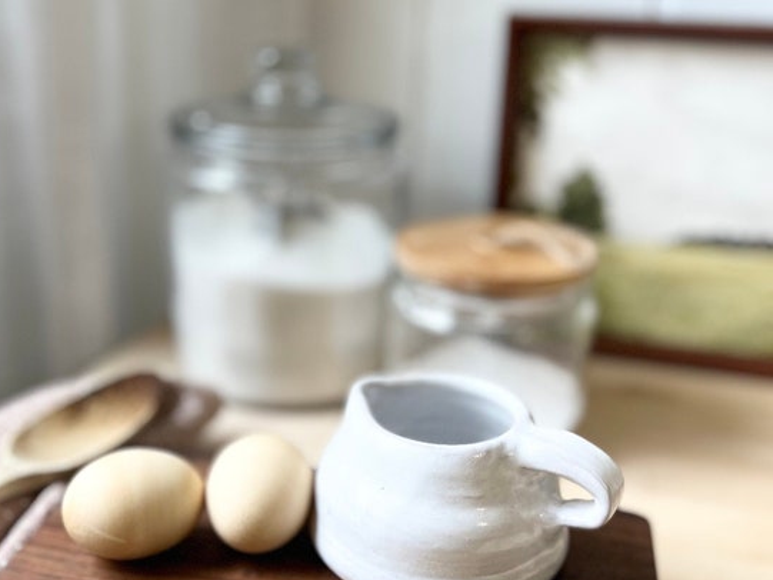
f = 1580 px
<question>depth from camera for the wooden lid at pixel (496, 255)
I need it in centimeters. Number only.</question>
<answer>88.5</answer>
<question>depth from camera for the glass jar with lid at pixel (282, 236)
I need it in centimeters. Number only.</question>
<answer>93.4</answer>
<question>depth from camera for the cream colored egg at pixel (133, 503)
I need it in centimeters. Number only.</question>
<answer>69.2</answer>
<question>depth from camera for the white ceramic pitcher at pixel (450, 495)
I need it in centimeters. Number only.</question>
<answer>67.0</answer>
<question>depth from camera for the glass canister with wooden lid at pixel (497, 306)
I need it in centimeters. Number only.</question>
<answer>86.5</answer>
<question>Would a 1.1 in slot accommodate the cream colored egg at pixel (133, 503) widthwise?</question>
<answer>no</answer>
